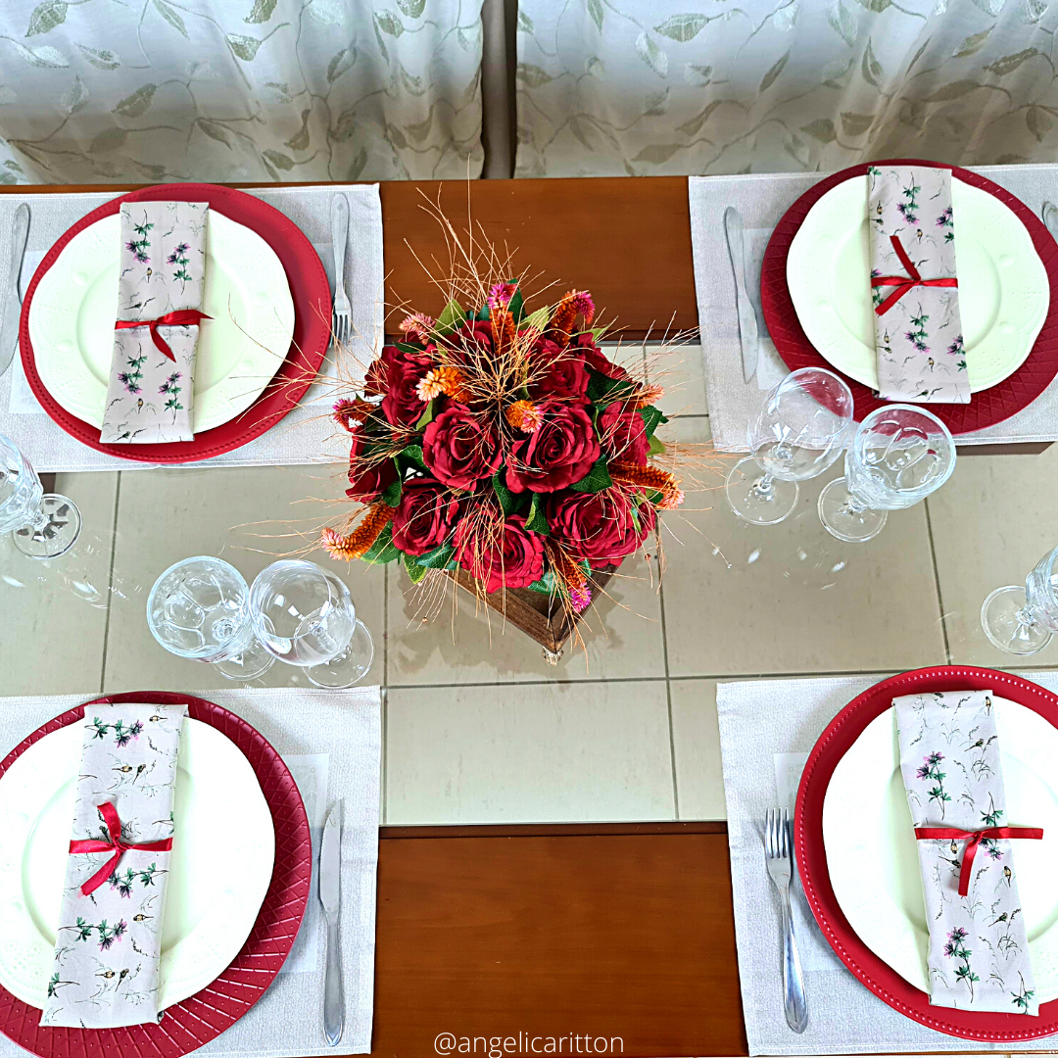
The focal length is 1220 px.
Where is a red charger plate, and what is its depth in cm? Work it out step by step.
Position in the image: (291, 366)
Edges: (67, 432), (314, 252)
Span in the image = sqrt((314 - 67)**2 + (432 - 252)**2) = 306 px
Real span ~ 31.9 cm
Depth = focal length * real span / span in the image = 1220 * 31.9 / 306 = 127.2 cm
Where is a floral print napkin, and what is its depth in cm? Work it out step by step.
Position in the image: (132, 885)
Edges: (97, 1028), (139, 706)
Span in the image = sqrt((139 - 97)**2 + (1028 - 706)**2) = 325 px
Real span ~ 28.6 cm
Depth = focal length * real span / span in the image = 1220 * 28.6 / 325 = 107.4 cm
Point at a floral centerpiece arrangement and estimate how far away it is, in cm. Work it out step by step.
Position in the image: (504, 451)
Edges: (353, 448), (663, 451)
Span in the image = sqrt((663 - 353)**2 + (451 - 448)**2) = 310 px
Real span ~ 24.7 cm
Depth = focal length * real span / span in the image = 1220 * 24.7 / 310 = 97.2 cm
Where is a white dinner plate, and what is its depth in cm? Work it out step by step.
Position in the image: (220, 339)
Edges: (29, 326), (292, 317)
Span in the image = sqrt((292 - 29)**2 + (326 - 317)**2) = 263 px
Real span ~ 27.2 cm
Depth = focal length * real span / span in the image = 1220 * 27.2 / 263 = 126.2 cm
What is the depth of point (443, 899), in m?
1.140
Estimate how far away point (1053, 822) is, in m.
1.116
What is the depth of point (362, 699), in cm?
119.9
